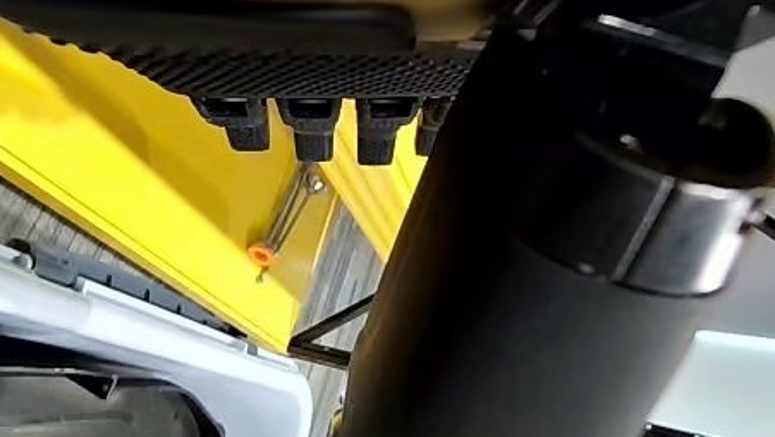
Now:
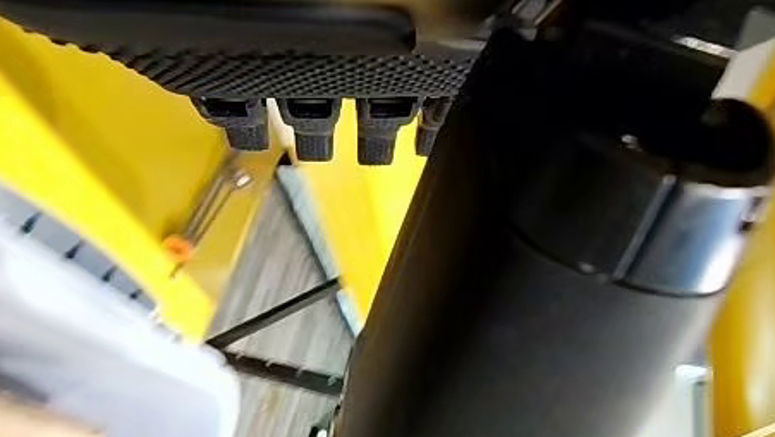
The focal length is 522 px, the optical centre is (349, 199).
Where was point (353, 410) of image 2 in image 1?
on the gripper
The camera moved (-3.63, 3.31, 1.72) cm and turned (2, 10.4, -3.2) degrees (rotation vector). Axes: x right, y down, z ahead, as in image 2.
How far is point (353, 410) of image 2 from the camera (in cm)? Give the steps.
Same point in image 1: it moves with the camera, so can't triangulate
Estimated depth ≈ 8.3 cm
